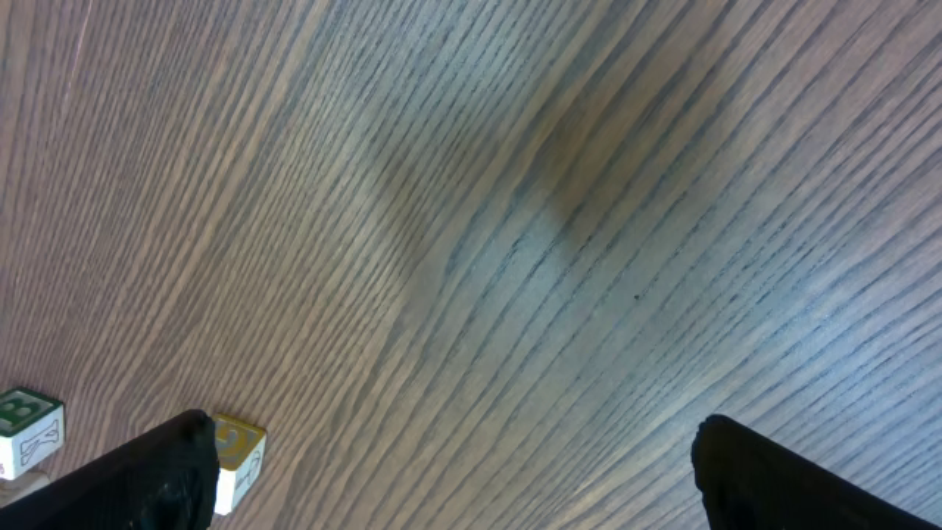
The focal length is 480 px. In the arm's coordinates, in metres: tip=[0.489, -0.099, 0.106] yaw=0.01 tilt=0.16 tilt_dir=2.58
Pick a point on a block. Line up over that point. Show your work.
Block: at (31, 411)
Spot straight below the gripper: (503, 259)
Offset right in the picture ≈ -0.254 m
Offset up in the picture ≈ -0.098 m
Picture right, in the arm's axes = (cos(yaw), sin(yaw)) = (cos(0.01), sin(0.01)) = (1.000, 0.010)
Picture up, in the arm's axes = (-sin(yaw), cos(yaw)) = (-0.010, 1.000)
Move = offset right × picture right + offset up × picture up = -0.254 × (1.000, 0.010) + (-0.098) × (-0.010, 1.000) = (-0.253, -0.101) m
Goal = tip + move = (0.489, -0.099) + (-0.253, -0.101) = (0.236, -0.200) m
Distance to move = √((-0.253)² + (-0.101)²) = 0.272 m
Lined up already (within 0.02 m)? 0.272 ≥ 0.02, so no
